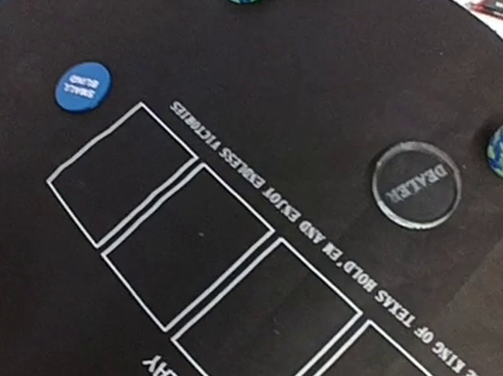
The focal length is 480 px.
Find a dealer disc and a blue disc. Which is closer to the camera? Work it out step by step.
Dealer disc: pixel (415, 174), depth: about 31.3 cm
Blue disc: pixel (83, 86), depth: about 36.5 cm
Depths: 31.3 < 36.5
Answer: dealer disc
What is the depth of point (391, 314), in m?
0.282
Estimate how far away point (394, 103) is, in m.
0.343
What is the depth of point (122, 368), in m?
0.276
